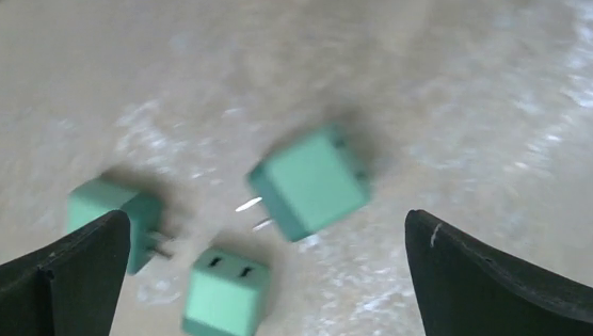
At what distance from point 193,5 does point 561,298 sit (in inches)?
7.67

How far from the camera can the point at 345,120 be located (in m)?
0.222

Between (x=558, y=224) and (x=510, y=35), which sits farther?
(x=558, y=224)

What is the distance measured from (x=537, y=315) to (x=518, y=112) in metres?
0.146

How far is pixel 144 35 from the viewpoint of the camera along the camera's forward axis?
0.753ft

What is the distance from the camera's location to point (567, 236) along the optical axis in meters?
0.217

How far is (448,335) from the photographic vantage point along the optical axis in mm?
116

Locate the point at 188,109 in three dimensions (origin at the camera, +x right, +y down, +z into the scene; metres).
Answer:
(-0.056, -0.030, 0.238)

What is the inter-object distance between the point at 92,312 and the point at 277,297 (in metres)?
0.160

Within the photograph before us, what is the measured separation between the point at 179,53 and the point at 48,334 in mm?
164

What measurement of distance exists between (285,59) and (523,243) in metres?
0.142

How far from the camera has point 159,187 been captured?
0.258m

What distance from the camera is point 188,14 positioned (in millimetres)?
221

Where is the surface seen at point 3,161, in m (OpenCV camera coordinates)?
(-0.183, -0.004, 0.277)

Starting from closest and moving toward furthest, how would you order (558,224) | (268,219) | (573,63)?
1. (573,63)
2. (558,224)
3. (268,219)

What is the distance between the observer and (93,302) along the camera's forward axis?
115mm

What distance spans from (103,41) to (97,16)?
0.040 ft

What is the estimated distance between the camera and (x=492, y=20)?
19.4cm

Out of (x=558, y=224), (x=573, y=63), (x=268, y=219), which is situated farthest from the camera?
(x=268, y=219)

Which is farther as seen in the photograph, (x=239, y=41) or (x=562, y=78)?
(x=239, y=41)

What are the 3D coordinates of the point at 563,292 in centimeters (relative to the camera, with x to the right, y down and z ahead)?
(4.8, 2.2, 8.4)

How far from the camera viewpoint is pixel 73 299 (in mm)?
104

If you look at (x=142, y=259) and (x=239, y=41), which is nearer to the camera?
(x=239, y=41)
